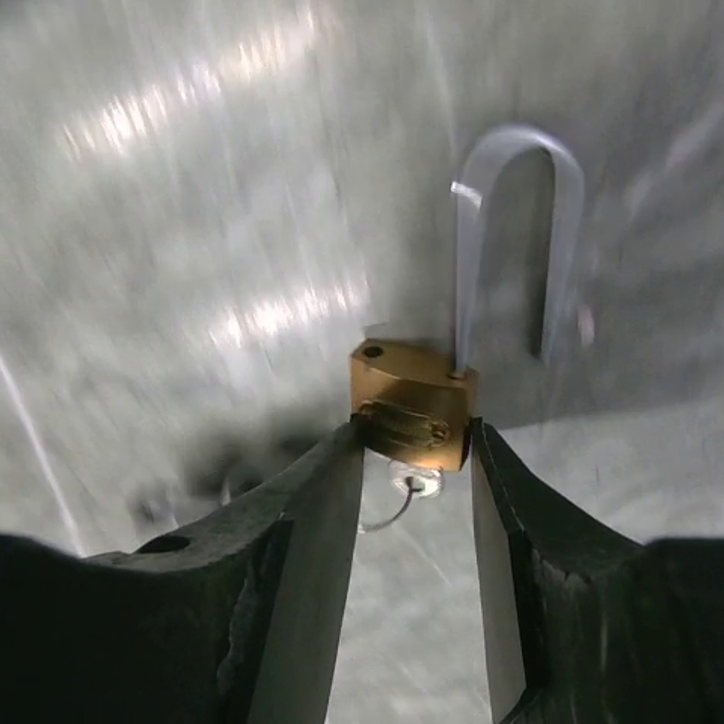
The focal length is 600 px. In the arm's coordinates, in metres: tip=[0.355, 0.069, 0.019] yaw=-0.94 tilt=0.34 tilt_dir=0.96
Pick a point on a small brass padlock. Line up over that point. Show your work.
Small brass padlock: at (414, 408)
Going straight down, the gripper lands at: (415, 432)
Gap right in the image ≈ 0.001 m
Gap up in the image ≈ 0.009 m
Image right, in the arm's axes = (cos(yaw), sin(yaw)) = (cos(-0.94), sin(-0.94)) = (0.590, -0.808)
Image up, in the arm's axes = (-sin(yaw), cos(yaw)) = (0.808, 0.590)
Move = gap right * image right + gap up * image up = 0.001 * (0.590, -0.808) + 0.009 * (0.808, 0.590) = (0.008, 0.005) m
Goal = tip + move = (0.355, 0.069) + (0.008, 0.005) = (0.363, 0.074) m
Length of the move = sqrt(0.008^2 + 0.005^2) = 0.009 m
Lined up before moving (within 0.02 m)? 0.009 < 0.02, so yes
